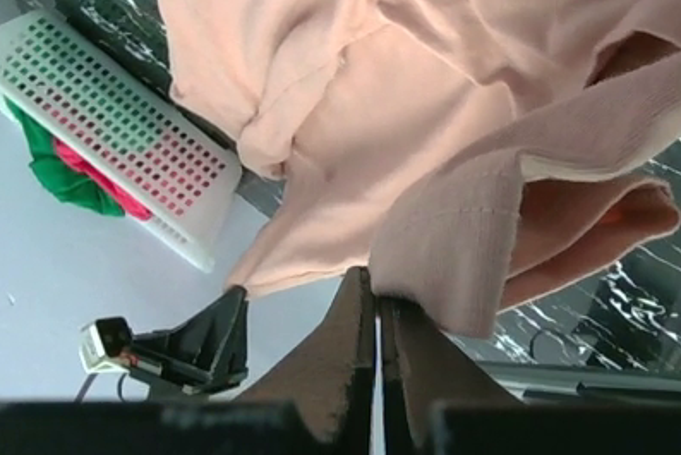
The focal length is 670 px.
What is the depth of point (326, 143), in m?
0.519
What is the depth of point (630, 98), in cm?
13.8
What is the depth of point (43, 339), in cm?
83.7
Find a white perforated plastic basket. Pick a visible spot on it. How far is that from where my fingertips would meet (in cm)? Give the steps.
Where the fingertips would meet: pixel (377, 277), depth ≈ 14.9 cm
White perforated plastic basket: pixel (33, 62), depth ≈ 67.5 cm
Ahead = object depth - fingertip depth = 67.5 - 14.9 = 52.6 cm
Right of the fingertips ≈ -35.5 cm
Down from the fingertips ≈ -14.7 cm
Distance = √(ahead² + right² + down²) = √(52.6² + (-35.5)² + (-14.7)²) = 65.1 cm
